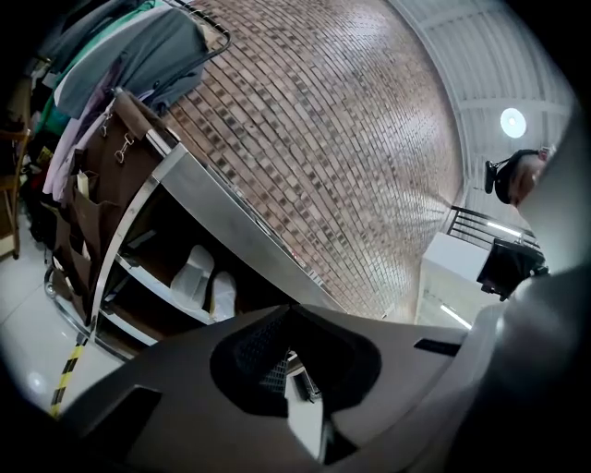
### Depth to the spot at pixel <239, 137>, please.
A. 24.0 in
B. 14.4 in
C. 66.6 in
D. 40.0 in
A

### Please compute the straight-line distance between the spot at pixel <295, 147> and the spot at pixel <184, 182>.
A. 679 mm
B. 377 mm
A

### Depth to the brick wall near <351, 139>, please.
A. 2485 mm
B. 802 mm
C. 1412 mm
B

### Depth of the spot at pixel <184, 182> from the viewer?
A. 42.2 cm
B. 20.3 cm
B

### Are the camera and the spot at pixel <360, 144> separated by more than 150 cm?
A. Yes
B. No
B

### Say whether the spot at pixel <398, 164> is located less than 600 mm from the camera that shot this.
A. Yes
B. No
B

